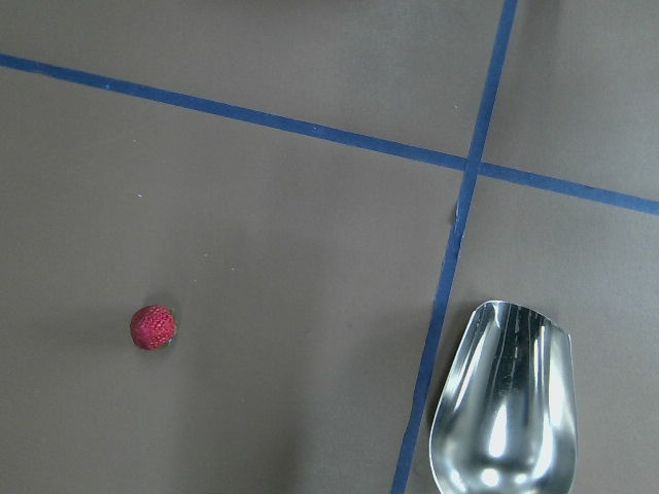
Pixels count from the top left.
Measured in 3D, the distance from pixel x=20, y=289 to the steel scoop at x=505, y=400 is 0.37 m.
The steel scoop at x=505, y=400 appears at a camera distance of 0.33 m.
The camera is separated from pixel x=93, y=479 by 0.35 m.
